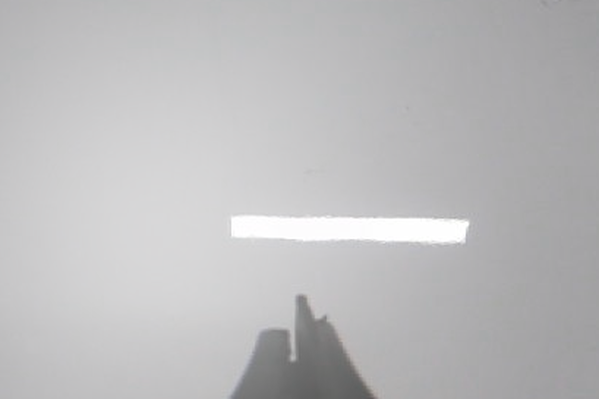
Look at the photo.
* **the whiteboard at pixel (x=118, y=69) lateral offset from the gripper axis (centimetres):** 8.2 left
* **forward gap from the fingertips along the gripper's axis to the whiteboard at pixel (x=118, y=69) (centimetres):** 24.1
